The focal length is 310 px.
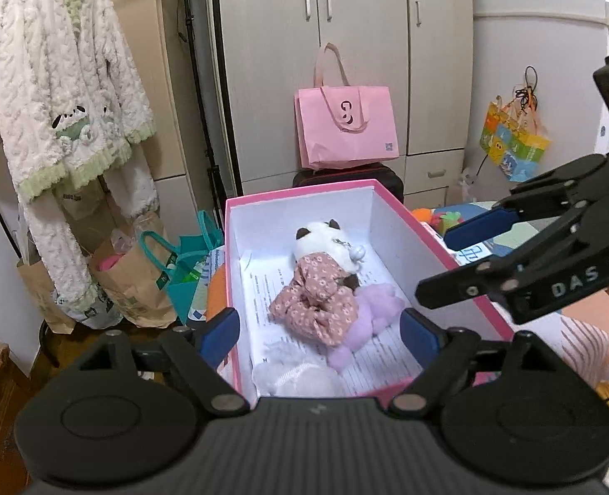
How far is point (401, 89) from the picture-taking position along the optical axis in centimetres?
102.7

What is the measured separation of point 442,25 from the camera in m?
0.899

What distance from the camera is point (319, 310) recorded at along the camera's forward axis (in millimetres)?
291

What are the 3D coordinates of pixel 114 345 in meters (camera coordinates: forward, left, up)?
(0.083, 0.062, -0.032)

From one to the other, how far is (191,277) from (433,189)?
1.107 m

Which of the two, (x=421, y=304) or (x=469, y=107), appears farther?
(x=469, y=107)

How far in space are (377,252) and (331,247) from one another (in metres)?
0.101

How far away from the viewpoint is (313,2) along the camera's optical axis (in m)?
0.777

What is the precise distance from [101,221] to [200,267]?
0.509m

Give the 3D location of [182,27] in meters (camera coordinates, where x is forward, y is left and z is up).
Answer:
(0.925, 0.490, 0.856)

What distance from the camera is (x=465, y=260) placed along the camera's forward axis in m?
0.407

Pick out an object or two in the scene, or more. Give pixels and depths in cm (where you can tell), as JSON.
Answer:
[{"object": "fleece robe", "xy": [64, 87]}, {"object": "pink box", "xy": [301, 189], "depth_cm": 40.1}, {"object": "pink floral cloth", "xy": [317, 304], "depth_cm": 29.9}, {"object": "lilac plush", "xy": [376, 308], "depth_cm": 32.4}, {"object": "pink tote bag", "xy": [346, 125], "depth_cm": 93.9}]

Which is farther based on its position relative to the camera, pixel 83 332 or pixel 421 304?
pixel 83 332

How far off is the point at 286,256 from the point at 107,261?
793 millimetres

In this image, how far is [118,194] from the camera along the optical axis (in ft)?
3.125

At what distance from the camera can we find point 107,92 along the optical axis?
2.275 feet

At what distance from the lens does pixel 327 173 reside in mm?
1030

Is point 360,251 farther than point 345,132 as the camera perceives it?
No
